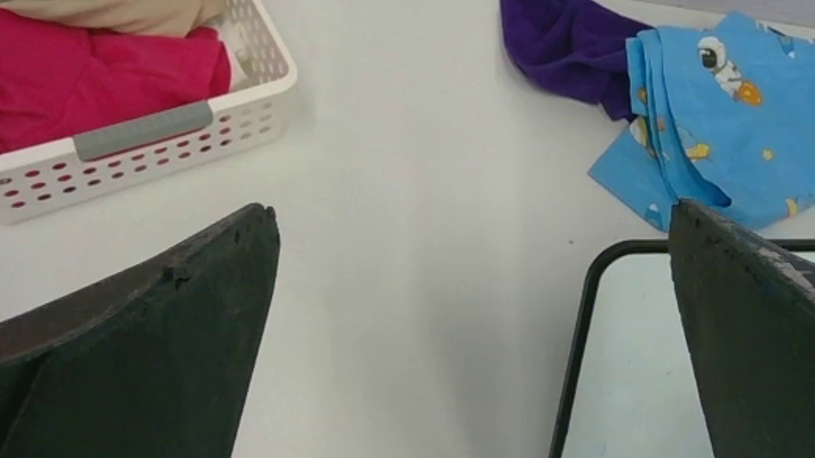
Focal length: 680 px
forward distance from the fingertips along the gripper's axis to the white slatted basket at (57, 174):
0.165 meters
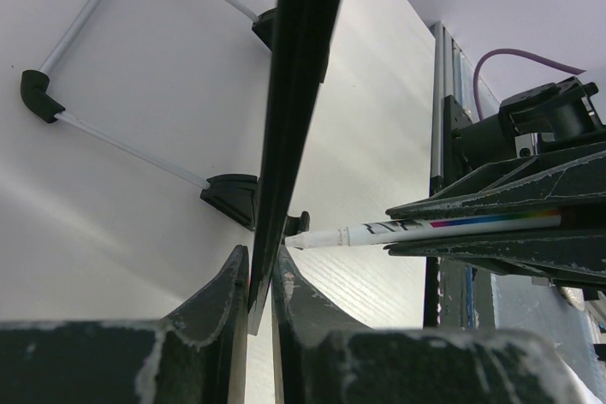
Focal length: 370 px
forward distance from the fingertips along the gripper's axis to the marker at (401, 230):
0.016 meters
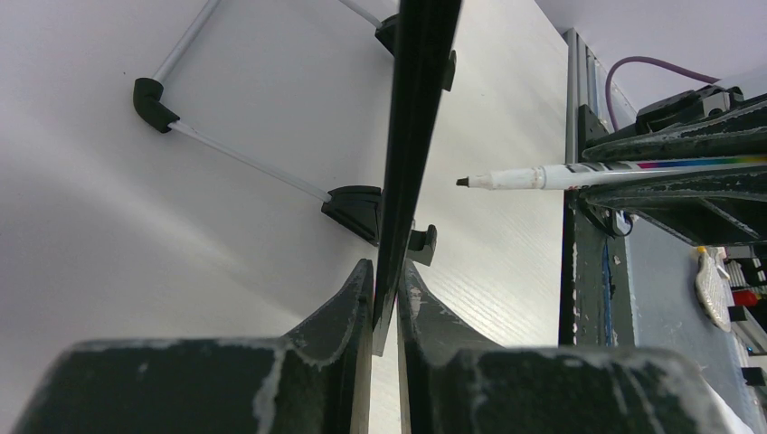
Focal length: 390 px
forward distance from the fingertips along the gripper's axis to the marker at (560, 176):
0.028 meters
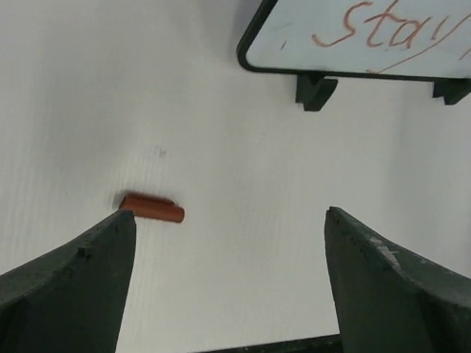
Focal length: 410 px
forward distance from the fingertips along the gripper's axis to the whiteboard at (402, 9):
0.135 meters
